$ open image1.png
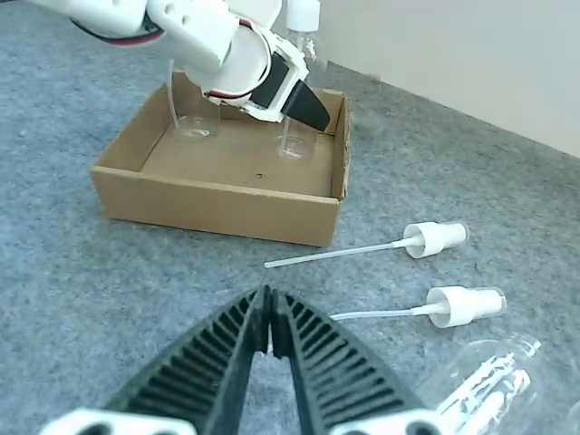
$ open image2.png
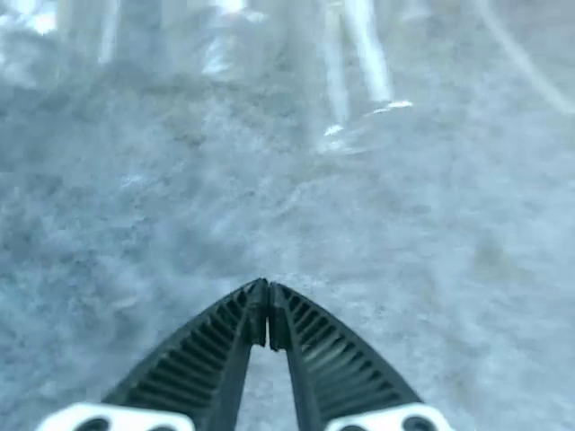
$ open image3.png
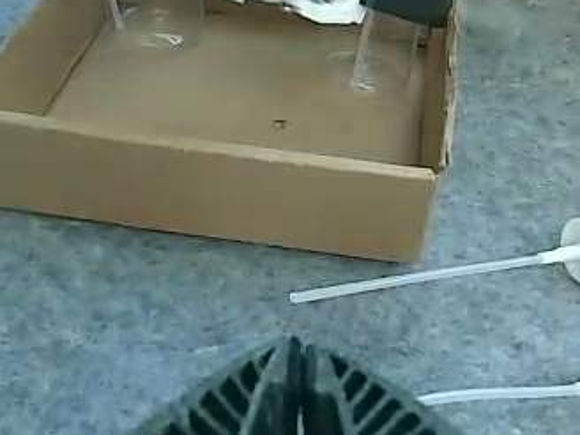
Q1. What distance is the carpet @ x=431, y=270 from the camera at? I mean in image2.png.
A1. 17.5 cm

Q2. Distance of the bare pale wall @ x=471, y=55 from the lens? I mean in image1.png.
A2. 40.8 cm

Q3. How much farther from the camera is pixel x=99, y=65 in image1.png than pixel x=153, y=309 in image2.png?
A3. 29.1 cm

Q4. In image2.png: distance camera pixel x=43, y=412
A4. 12.6 cm

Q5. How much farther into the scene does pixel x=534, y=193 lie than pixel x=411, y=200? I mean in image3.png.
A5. 5.4 cm

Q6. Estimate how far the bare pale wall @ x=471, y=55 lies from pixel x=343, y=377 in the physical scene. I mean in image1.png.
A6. 40.9 cm

